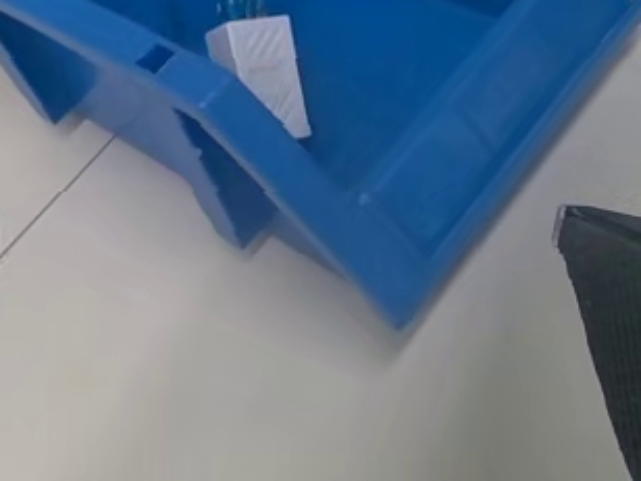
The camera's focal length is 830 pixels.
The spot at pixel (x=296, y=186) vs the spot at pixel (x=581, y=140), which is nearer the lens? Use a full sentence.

Of the spot at pixel (x=296, y=186) and the spot at pixel (x=581, y=140), the one in front from the camera's view is the spot at pixel (x=296, y=186).

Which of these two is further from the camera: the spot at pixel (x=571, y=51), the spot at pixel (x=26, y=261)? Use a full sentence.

Depth comparison of the spot at pixel (x=571, y=51) and the spot at pixel (x=26, y=261): the farther is the spot at pixel (x=26, y=261).

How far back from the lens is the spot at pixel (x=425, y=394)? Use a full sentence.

The spot at pixel (x=425, y=394) appears at a camera distance of 20.4 centimeters.

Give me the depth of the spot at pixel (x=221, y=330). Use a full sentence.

The distance between the lens and the spot at pixel (x=221, y=330) is 22.6 centimeters.

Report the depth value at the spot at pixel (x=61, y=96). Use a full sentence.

The spot at pixel (x=61, y=96) has a depth from the camera of 27.5 centimeters.

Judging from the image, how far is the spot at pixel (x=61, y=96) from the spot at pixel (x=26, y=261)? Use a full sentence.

distance from the spot at pixel (x=61, y=96) to the spot at pixel (x=26, y=261) is roughly 6.1 centimeters

